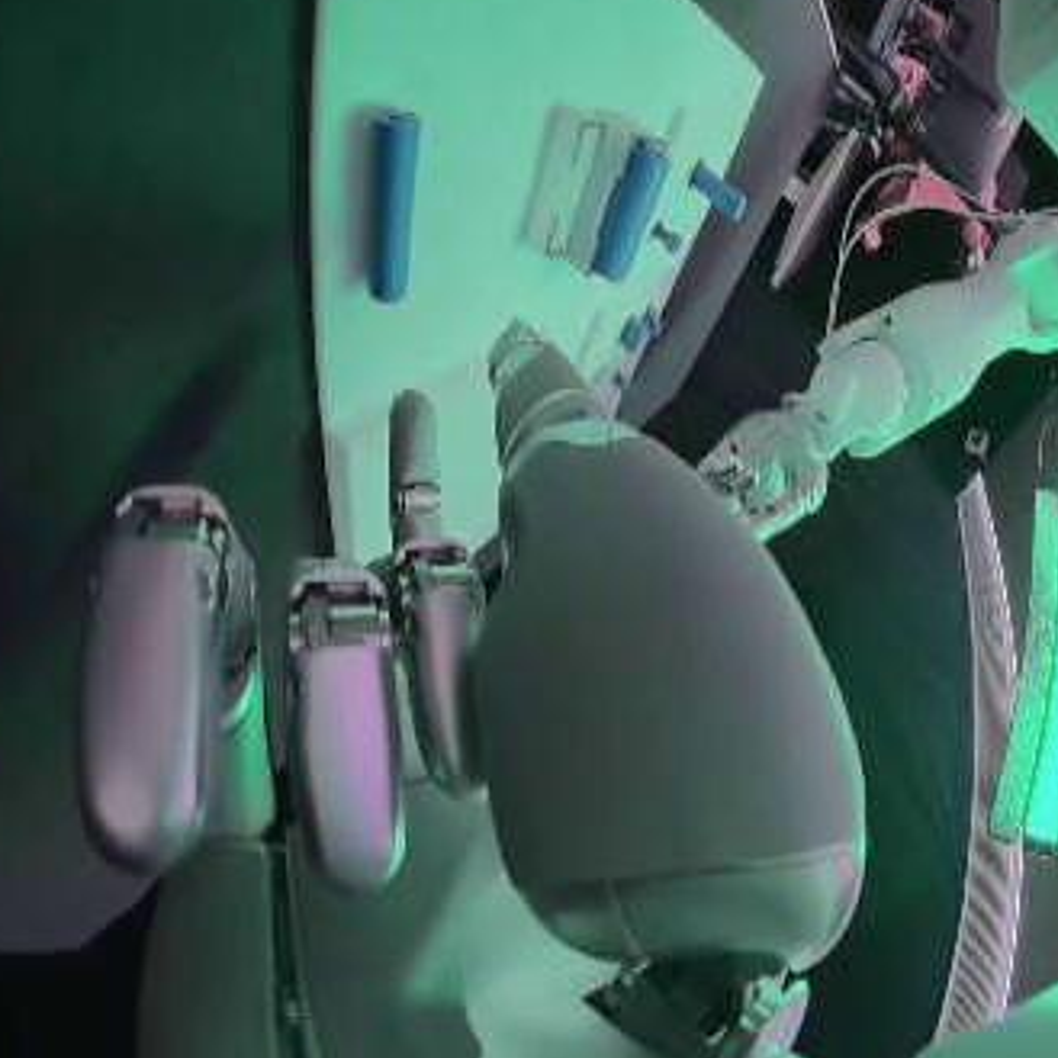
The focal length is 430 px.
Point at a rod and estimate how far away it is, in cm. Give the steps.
Pixel: (390, 207)
Opposite edges: (388, 301), (396, 111)
Apparent size = √((396 - 388)² + (301 - 111)²) = 190 px
Actual size ≈ 4.8 cm
Depth = focal length × actual size / apparent size = 430 × 4.8 / 190 = 10.9 cm
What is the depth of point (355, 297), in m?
0.141
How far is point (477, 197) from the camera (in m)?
0.155
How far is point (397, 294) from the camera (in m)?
0.133
